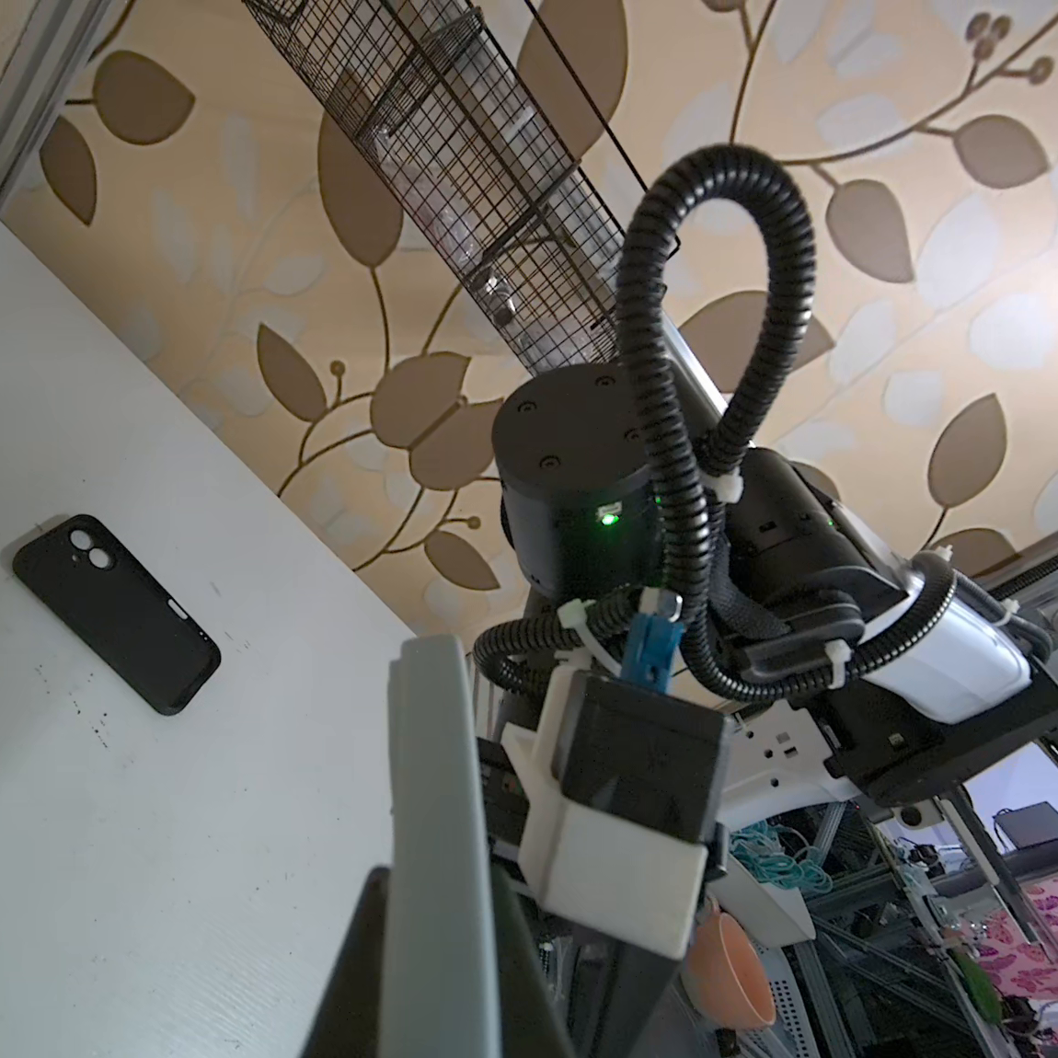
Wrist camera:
**Does the black phone case @ column 111, row 603 fit in 0.1 metres of space side to side?
1. Yes
2. No**
1.

**Estimate depth: the black phone case @ column 111, row 603.
1. 0.451 metres
2. 0.238 metres**
1.

